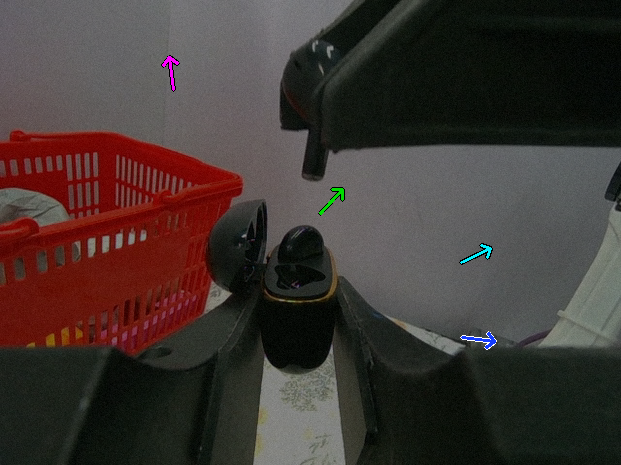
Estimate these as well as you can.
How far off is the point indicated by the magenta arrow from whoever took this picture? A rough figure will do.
79 centimetres.
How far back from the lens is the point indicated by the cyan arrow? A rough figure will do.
66 centimetres.
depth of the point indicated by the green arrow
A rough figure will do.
74 centimetres.
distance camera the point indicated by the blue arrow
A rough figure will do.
70 centimetres.
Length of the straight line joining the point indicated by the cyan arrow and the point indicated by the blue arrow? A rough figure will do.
18 centimetres.
